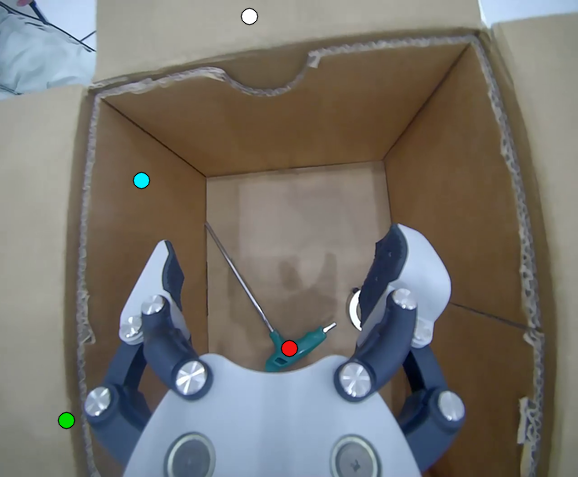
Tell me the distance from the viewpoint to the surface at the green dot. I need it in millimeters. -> Looks like 104 millimeters.
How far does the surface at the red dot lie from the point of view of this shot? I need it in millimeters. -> The depth is 226 millimeters.
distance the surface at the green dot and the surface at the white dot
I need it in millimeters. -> Straight line: 248 millimeters.
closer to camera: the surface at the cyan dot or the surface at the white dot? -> the surface at the white dot
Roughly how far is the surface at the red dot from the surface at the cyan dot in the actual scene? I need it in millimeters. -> The distance is about 213 millimeters.
